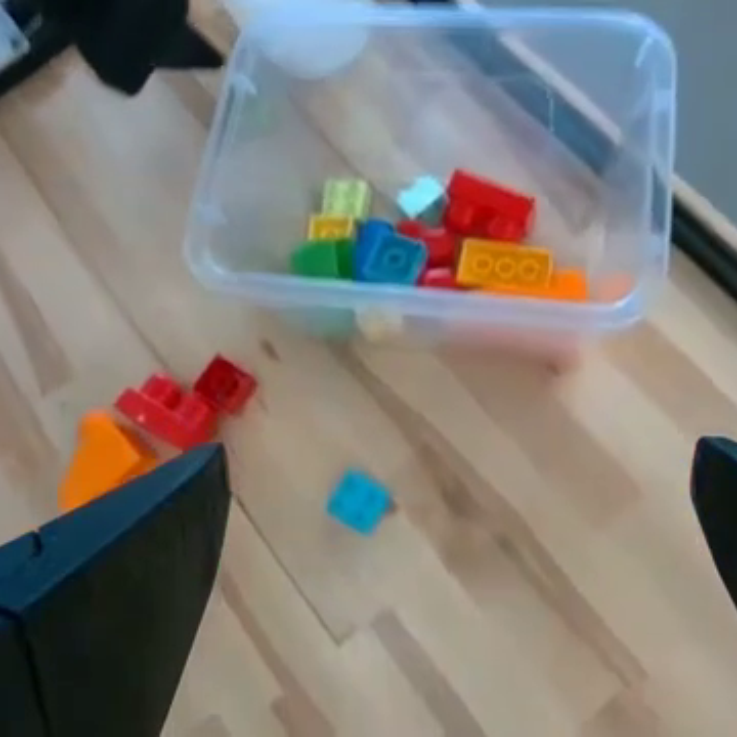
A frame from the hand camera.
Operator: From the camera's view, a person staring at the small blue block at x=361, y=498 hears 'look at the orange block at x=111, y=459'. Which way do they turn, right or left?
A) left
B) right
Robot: A
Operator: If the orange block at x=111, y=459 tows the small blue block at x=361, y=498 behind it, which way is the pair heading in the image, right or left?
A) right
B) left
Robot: B
